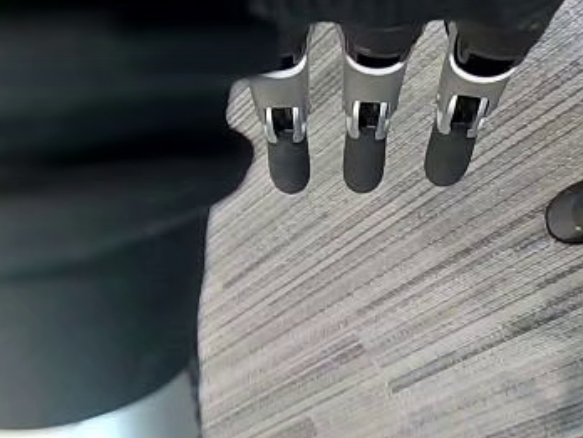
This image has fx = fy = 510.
1. How far does the surface at (x=428, y=274) sit from the surface at (x=310, y=334)? Reply in plain English.
Just about 17.5 cm.
2. Depth to the surface at (x=247, y=292), please. Reply in plain English.
Approximately 69.1 cm.
3. depth of the surface at (x=572, y=318)
Reply in plain English.
The camera is 52.2 cm from the surface at (x=572, y=318).
4. Tell me the distance between the camera and the surface at (x=337, y=356). Reply in plain English.
63.9 cm.
